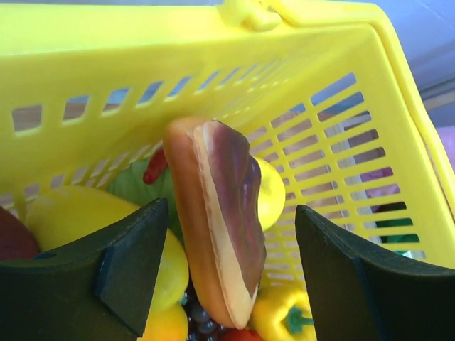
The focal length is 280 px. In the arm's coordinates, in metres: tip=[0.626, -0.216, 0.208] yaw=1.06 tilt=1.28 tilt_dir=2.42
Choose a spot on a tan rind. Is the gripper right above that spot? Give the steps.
Tan rind: pixel (197, 206)
Spot straight below the gripper: (223, 209)
Error right in the image ≈ -0.016 m
Error up in the image ≈ -0.001 m
Image right, in the arm's axes = (cos(yaw), sin(yaw)) = (cos(1.06), sin(1.06)) = (0.489, 0.872)
Image up, in the arm's axes = (-sin(yaw), cos(yaw)) = (-0.872, 0.489)
Move = error right * image right + error up * image up = -0.016 * (0.489, 0.872) + (-0.001) * (-0.872, 0.489) = (-0.007, -0.014) m
Goal = tip + move = (0.626, -0.216) + (-0.007, -0.014) = (0.619, -0.230) m
Length of the move = sqrt((-0.007)^2 + (-0.014)^2) = 0.016 m
Lined up (within 0.02 m)? 0.016 < 0.02, so yes
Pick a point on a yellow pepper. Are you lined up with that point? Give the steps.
Yellow pepper: pixel (281, 315)
Spot straight below the gripper: (223, 209)
Error right in the image ≈ 0.146 m
Error up in the image ≈ -0.075 m
Image right, in the arm's axes = (cos(yaw), sin(yaw)) = (cos(1.06), sin(1.06)) = (0.489, 0.872)
Image up, in the arm's axes = (-sin(yaw), cos(yaw)) = (-0.872, 0.489)
Move = error right * image right + error up * image up = 0.146 * (0.489, 0.872) + (-0.075) * (-0.872, 0.489) = (0.137, 0.091) m
Goal = tip + move = (0.626, -0.216) + (0.137, 0.091) = (0.763, -0.125) m
Length of the move = sqrt(0.137^2 + 0.091^2) = 0.164 m
Lined up (within 0.02 m)? 0.164 >= 0.02, so no
